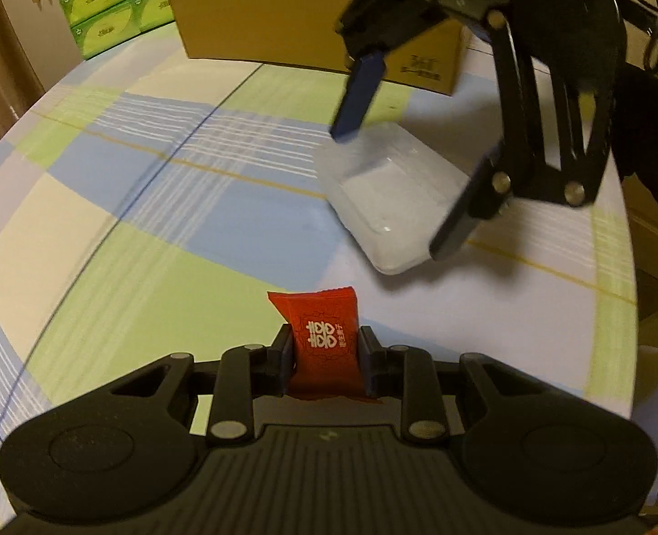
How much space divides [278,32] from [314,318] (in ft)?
0.924

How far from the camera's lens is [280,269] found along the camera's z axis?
0.189 m

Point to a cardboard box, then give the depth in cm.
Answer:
(267, 11), 25.0 cm

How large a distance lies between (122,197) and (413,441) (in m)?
0.263

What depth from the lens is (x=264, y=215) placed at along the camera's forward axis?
0.209 metres

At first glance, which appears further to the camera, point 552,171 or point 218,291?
point 218,291

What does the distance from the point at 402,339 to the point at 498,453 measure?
0.114 meters

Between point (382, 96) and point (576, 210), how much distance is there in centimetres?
18.6

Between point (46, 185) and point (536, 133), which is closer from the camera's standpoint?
point (536, 133)

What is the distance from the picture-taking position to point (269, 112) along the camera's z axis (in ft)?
0.867

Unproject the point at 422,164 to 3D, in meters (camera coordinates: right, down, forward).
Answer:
(0.057, -0.061, 0.192)

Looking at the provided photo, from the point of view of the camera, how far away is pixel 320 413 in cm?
14.8

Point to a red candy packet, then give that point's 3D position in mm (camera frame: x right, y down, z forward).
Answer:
(323, 333), at (-2, 29, 148)

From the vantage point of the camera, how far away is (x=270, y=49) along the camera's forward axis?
0.294 metres

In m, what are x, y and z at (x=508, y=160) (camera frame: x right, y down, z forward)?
(0.070, -0.041, 0.115)

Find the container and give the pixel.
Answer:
(393, 198)

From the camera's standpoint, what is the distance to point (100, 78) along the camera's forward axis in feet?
1.170

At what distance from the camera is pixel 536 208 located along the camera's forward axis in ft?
0.645

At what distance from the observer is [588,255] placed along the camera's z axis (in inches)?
6.93

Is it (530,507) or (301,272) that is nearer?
(530,507)
